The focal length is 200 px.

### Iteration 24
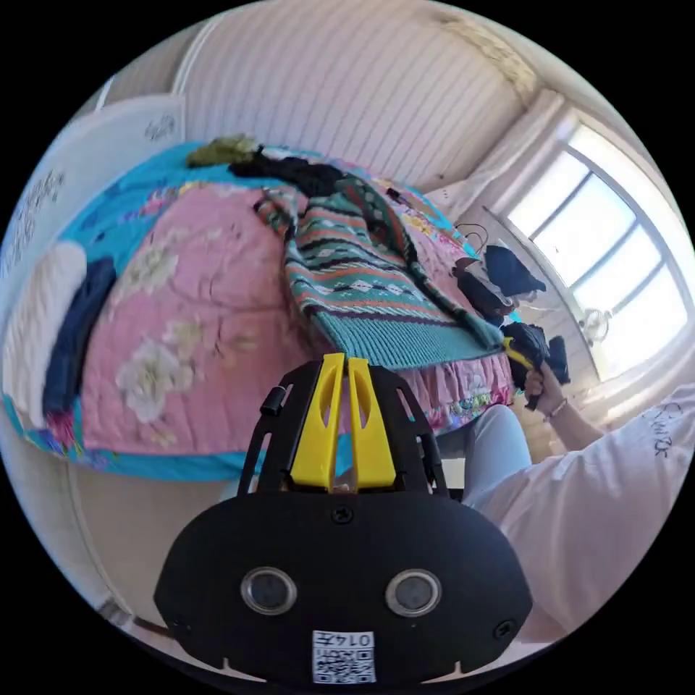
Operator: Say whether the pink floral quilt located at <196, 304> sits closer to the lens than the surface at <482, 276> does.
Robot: Yes

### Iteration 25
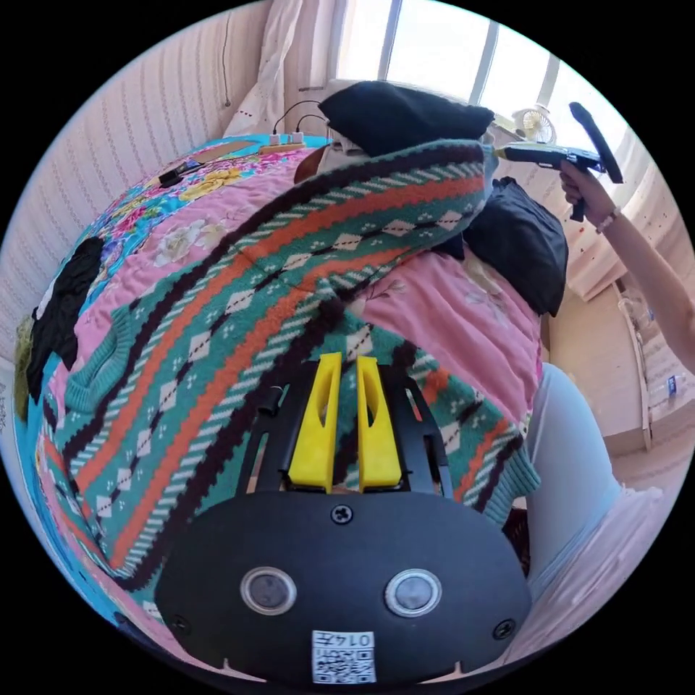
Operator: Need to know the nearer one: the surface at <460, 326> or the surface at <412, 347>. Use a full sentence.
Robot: Of the surface at <460, 326> and the surface at <412, 347>, the shallower in depth is the surface at <412, 347>.
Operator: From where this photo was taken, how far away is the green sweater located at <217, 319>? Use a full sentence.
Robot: The range from the camera to the green sweater located at <217, 319> is 0.216 m.
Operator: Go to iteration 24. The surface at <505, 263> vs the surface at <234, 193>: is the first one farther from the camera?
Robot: Yes
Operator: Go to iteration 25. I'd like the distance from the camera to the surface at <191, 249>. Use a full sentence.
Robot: The camera sees the surface at <191, 249> at a depth of 0.281 m.

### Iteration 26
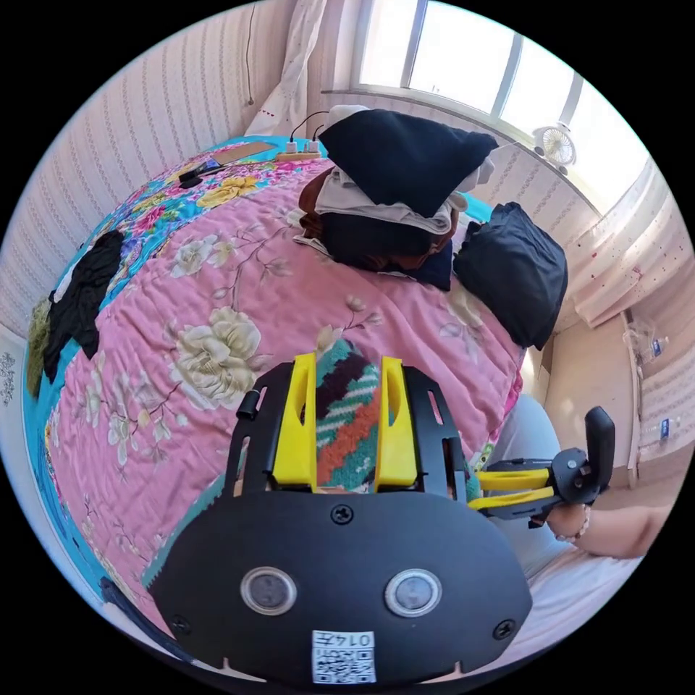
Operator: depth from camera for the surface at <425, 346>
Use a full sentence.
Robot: The photo places the surface at <425, 346> at a depth of 0.316 m.
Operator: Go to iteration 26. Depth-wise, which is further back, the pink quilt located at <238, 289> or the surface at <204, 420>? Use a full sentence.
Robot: Checking the pink quilt located at <238, 289> against the surface at <204, 420>, the farther from the camera turns out to be the pink quilt located at <238, 289>.
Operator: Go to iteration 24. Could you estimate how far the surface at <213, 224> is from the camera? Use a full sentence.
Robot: The estimated depth of the surface at <213, 224> from the camera is 0.404 m.
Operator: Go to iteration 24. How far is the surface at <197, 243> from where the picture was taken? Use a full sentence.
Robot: The depth of the surface at <197, 243> is 0.360 m.
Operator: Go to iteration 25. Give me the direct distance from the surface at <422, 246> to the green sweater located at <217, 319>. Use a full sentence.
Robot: Measured in 3D, the distance from the surface at <422, 246> to the green sweater located at <217, 319> is 0.313 m.
